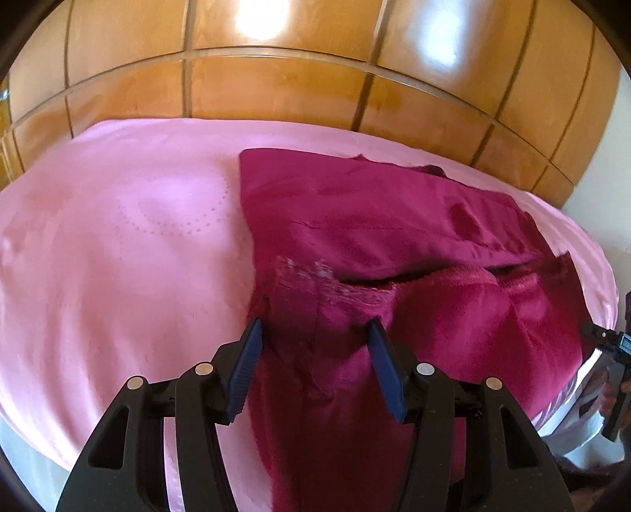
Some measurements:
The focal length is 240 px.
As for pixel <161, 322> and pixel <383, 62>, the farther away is pixel <383, 62>.
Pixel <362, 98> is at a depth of 43.4 centimeters.
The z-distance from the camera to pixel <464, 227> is 17.9 centimeters.
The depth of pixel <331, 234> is 14.3 centimeters.
